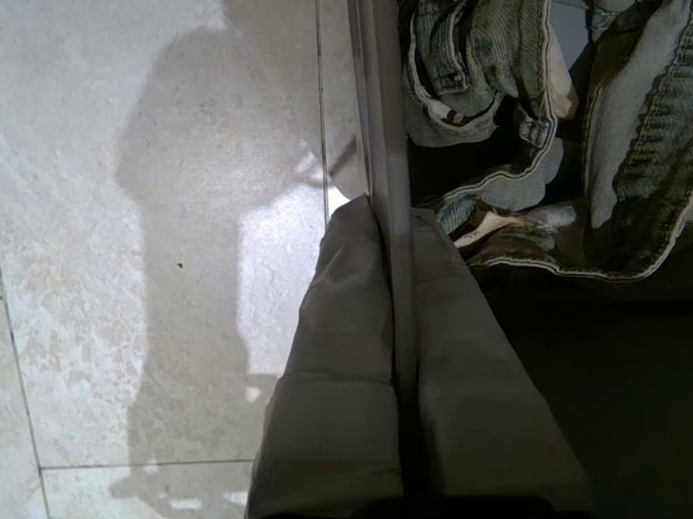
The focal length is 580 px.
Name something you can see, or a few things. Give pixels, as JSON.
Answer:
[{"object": "clothes", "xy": [651, 83]}]

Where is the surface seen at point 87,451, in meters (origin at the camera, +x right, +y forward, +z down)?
(-0.298, 0.649, 0.219)

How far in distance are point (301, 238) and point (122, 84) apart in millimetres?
230

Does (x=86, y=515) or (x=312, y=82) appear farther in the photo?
(x=86, y=515)

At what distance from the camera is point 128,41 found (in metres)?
0.536

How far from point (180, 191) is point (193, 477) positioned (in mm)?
333

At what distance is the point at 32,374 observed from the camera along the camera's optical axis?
0.623m

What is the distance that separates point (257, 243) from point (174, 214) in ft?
0.293

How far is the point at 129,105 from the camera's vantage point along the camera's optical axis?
551mm

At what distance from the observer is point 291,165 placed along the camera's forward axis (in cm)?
57.0

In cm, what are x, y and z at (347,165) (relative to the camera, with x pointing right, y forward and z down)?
(-0.1, 57.2, -9.4)

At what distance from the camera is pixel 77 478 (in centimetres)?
65.8

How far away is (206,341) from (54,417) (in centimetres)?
19.9

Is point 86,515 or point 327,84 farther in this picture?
point 86,515

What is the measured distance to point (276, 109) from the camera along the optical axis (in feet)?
1.822

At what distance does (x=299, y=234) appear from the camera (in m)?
0.589

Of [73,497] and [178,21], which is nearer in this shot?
[178,21]

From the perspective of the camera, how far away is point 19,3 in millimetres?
525
